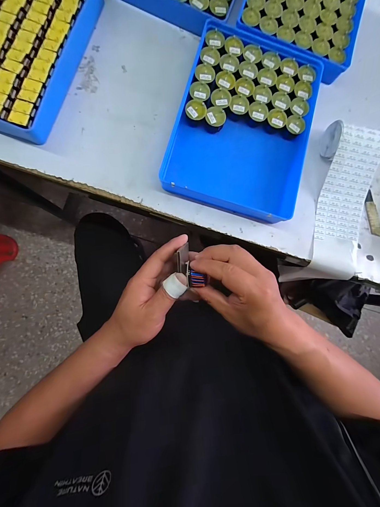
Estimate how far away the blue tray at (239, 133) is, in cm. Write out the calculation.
Opposite edges: (272, 43), (220, 209)
Real size ≈ 31.1 cm
Apparent size = √((272 − 220)² + (209 − 43)²) = 174 px
Focal length ≈ 220 px
Depth = focal length × real size / apparent size = 220 × 31.1 / 174 = 39.3 cm
